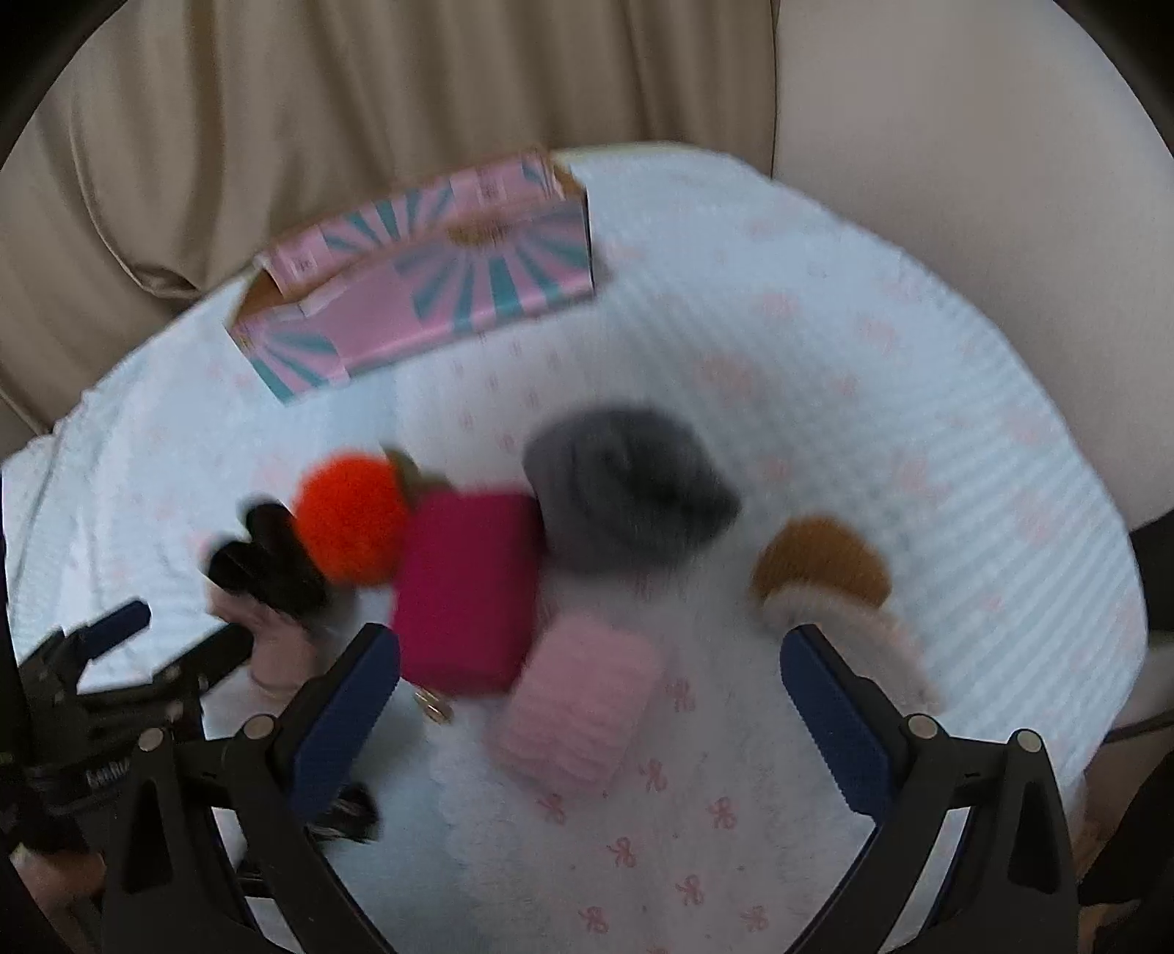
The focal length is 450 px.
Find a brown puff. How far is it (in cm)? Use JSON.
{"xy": [817, 551], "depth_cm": 17.6}
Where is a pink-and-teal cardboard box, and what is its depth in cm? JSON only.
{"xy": [462, 253], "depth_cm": 29.4}
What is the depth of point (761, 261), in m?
0.38
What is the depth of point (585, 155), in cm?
62.3
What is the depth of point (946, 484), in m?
0.23
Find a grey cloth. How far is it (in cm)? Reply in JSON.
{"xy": [629, 492], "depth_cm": 18.3}
